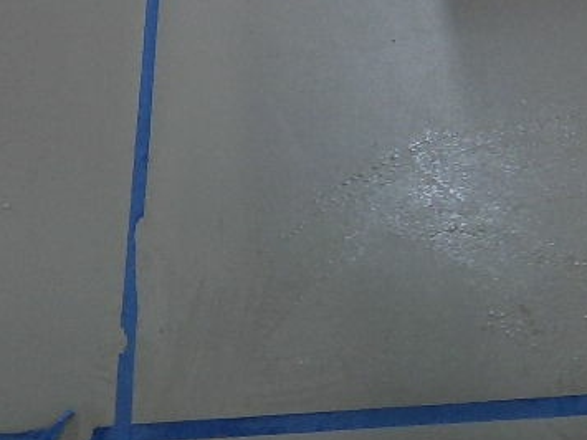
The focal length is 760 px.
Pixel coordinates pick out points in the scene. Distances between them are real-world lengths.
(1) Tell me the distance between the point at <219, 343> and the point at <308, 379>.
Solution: About 5.7cm.
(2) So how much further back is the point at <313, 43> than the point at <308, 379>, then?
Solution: About 8.6cm.
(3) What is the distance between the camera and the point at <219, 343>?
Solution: About 44.9cm.
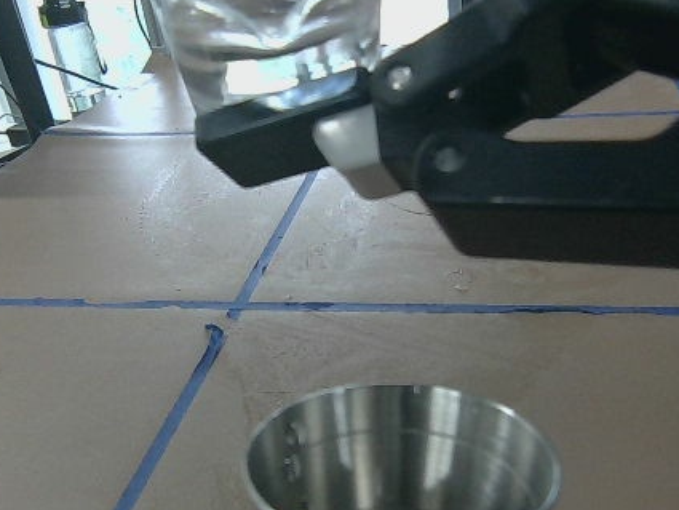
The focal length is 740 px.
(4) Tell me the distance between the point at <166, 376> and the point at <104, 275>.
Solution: About 17.4cm.
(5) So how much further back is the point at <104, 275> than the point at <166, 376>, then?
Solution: About 13.8cm.
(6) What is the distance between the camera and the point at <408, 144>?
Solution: About 13.7cm.
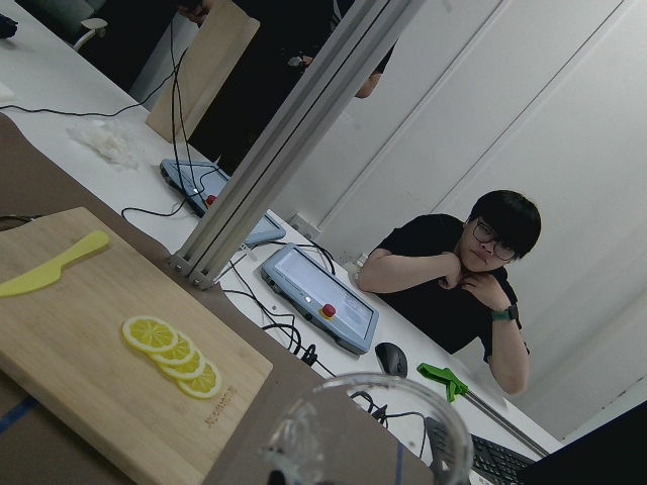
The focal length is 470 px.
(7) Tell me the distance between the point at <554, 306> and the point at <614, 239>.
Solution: About 45.7cm.
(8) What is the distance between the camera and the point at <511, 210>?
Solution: About 117.6cm.
